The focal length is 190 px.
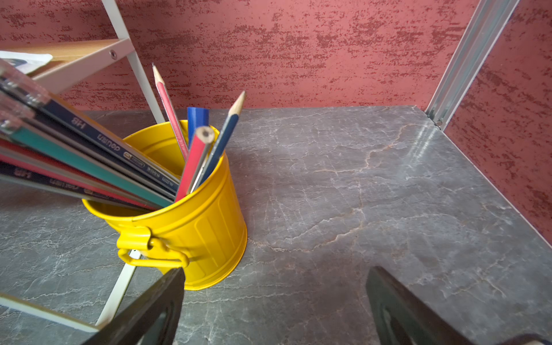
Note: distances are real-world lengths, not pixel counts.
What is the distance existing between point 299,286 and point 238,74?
37.9cm

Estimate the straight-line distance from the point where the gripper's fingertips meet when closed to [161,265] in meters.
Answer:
0.080

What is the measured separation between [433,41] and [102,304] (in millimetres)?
579

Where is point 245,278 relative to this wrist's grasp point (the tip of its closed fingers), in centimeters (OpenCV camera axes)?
(-2.7, 4.8, 9.2)

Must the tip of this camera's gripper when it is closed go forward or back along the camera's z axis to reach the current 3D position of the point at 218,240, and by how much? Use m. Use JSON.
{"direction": "forward", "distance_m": 0.058}

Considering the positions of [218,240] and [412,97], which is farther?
[412,97]

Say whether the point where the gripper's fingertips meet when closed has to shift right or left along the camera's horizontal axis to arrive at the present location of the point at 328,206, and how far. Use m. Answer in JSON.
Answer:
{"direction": "right", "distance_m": 0.068}

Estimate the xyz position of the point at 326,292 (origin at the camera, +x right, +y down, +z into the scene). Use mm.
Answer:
(49, 104, 176)

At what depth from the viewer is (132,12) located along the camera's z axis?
1.158ft

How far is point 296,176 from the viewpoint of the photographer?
0.909 ft

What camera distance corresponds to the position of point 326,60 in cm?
37.8

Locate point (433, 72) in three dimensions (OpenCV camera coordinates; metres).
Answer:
(0.316, -0.177, 0.378)

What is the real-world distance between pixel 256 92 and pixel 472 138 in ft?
1.383

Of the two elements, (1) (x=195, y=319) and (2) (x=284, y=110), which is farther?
(2) (x=284, y=110)

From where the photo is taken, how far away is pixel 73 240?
0.224 meters

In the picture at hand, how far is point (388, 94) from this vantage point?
411mm

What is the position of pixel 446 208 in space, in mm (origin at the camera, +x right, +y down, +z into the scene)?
(205, 44, 228)

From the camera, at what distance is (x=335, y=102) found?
0.431 metres

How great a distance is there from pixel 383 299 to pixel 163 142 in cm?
19.1

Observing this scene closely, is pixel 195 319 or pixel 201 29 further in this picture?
pixel 201 29

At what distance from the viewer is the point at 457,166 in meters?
0.275

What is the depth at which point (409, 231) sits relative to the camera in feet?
0.695

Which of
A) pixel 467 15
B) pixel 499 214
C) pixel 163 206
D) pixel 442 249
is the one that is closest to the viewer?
pixel 163 206

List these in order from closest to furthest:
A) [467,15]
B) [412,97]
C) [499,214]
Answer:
1. [499,214]
2. [467,15]
3. [412,97]

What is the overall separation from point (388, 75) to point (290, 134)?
235 mm

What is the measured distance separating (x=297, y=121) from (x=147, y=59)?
336 millimetres

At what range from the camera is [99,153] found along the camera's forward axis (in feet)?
0.336
